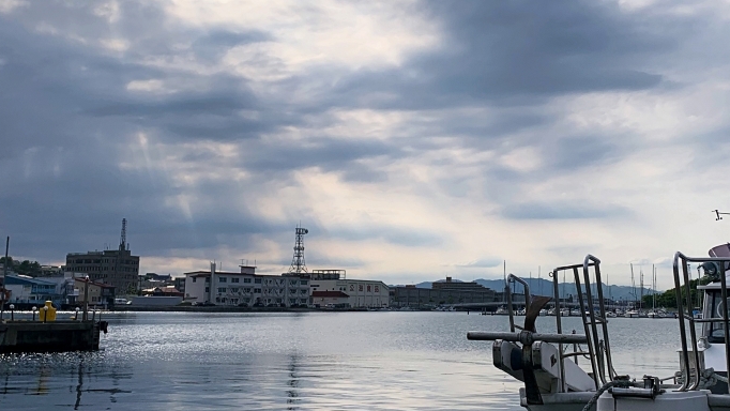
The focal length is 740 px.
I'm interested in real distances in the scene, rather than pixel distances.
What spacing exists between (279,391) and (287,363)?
1491 cm

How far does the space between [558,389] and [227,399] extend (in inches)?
797

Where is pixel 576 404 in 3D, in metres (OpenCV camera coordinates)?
(2.30, 2.16, 7.75)

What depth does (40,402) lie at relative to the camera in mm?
25197

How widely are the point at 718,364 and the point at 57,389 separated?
26.2 metres

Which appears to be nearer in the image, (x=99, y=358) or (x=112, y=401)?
(x=112, y=401)

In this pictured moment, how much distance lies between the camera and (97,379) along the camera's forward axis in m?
33.7

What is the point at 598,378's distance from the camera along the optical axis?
9258 millimetres

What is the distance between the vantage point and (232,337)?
75333 mm

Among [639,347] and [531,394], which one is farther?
[639,347]

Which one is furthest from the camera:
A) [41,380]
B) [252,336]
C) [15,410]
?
[252,336]

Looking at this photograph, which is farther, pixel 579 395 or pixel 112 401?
pixel 112 401

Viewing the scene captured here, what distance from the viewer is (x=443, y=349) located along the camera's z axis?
60040 millimetres

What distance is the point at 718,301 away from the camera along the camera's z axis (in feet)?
38.0

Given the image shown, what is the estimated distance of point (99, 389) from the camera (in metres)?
29.7

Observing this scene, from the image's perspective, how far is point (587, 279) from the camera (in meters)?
8.19

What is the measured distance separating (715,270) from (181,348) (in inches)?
2000

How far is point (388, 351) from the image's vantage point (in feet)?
186

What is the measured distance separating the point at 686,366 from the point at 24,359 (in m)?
44.4

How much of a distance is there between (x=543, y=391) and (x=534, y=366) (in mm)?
527

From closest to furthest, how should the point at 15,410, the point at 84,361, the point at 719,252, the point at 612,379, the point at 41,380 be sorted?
the point at 612,379 < the point at 719,252 < the point at 15,410 < the point at 41,380 < the point at 84,361

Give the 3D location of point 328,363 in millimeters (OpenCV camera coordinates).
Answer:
(-2190, 9529, 44236)

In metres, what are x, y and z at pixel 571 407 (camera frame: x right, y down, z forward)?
(2.27, 2.23, 7.87)
